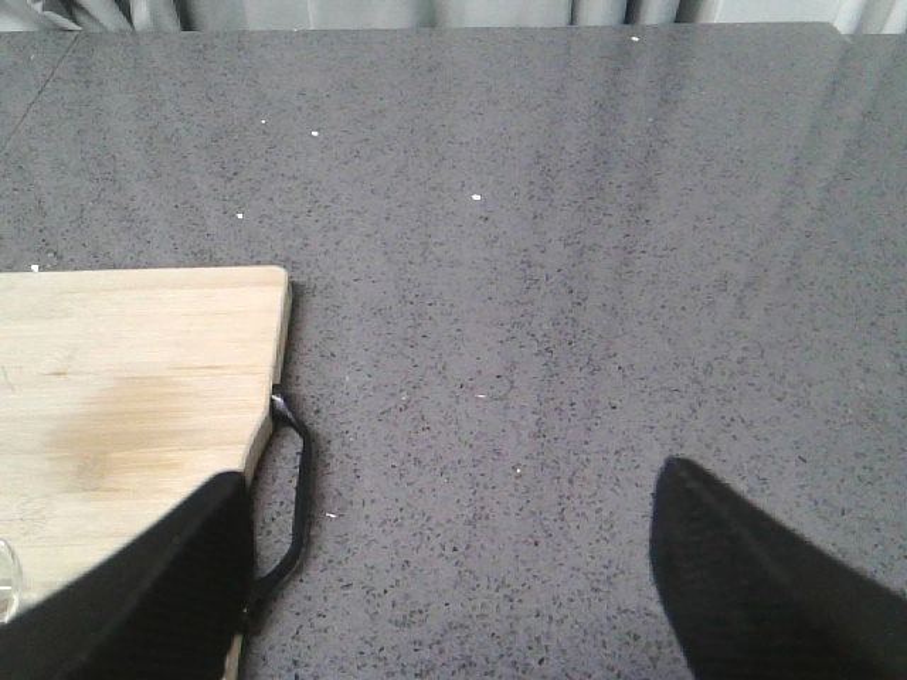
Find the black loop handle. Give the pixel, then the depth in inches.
(291, 496), 12.4 inches

